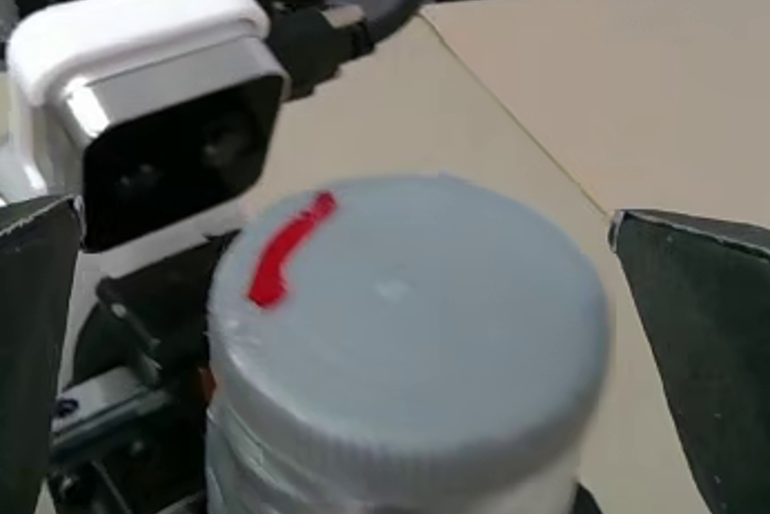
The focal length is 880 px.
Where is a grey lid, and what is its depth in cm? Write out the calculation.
Position in the image: (426, 363)
Edge pixels: (212, 339), (608, 339)
Size in the image = 608 - 212 = 396 px
Actual size ≈ 4.4 cm
Distance = focal length × actual size / size in the image = 880 × 4.4 / 396 = 9.8 cm
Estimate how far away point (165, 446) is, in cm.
16.7
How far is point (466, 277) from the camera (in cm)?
9.8
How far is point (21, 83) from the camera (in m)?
0.15
